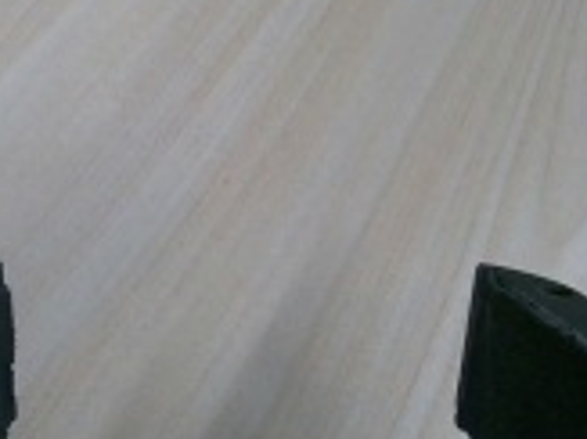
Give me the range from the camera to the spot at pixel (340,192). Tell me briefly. About 6.7 inches.
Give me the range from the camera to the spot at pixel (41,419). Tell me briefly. About 5.2 inches.
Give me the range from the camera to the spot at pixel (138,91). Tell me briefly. About 6.7 inches.
